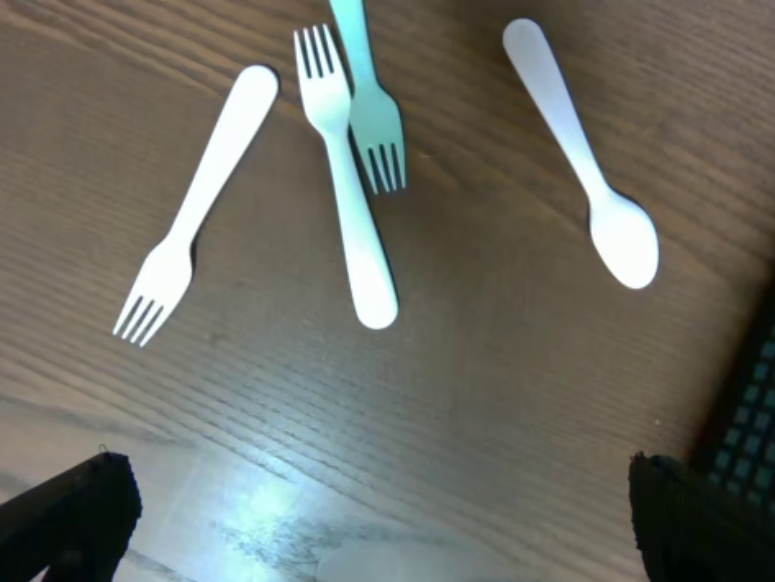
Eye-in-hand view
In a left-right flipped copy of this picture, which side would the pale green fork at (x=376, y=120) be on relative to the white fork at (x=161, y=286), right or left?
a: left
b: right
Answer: a
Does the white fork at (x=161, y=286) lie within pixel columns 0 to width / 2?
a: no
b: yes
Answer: b
